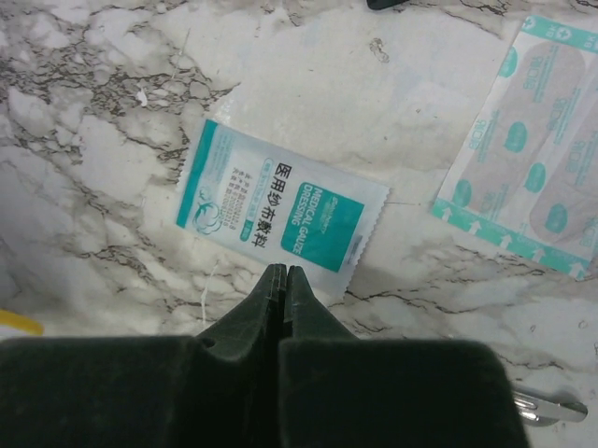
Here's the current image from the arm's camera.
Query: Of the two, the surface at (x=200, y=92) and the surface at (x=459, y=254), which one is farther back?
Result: surface at (x=200, y=92)
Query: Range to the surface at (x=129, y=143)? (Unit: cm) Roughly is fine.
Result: 21
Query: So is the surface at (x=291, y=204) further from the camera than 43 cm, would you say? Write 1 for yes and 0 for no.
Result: 0
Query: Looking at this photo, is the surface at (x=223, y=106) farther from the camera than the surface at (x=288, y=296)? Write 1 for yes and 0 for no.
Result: 1
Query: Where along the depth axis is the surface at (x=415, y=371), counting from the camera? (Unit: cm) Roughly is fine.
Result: 3
